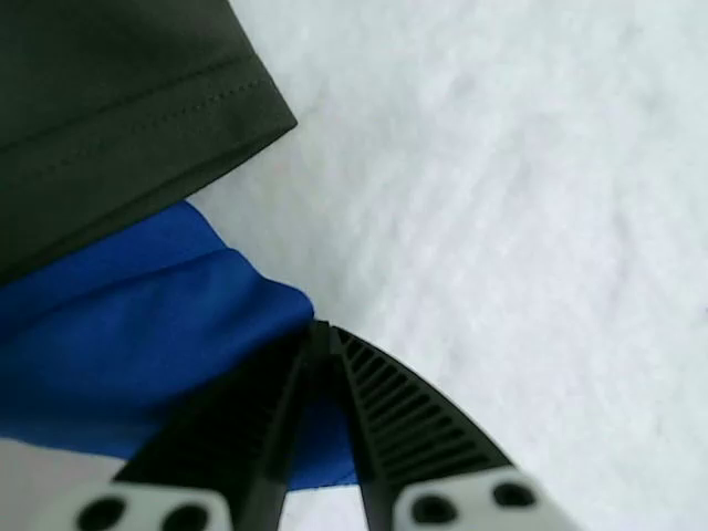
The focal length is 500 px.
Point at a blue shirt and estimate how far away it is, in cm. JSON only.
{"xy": [134, 333], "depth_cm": 10.4}
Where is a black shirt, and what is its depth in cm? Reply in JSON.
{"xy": [112, 100], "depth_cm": 9.8}
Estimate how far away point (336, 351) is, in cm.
11.5
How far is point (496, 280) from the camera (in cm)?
12.7
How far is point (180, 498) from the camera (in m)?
0.071
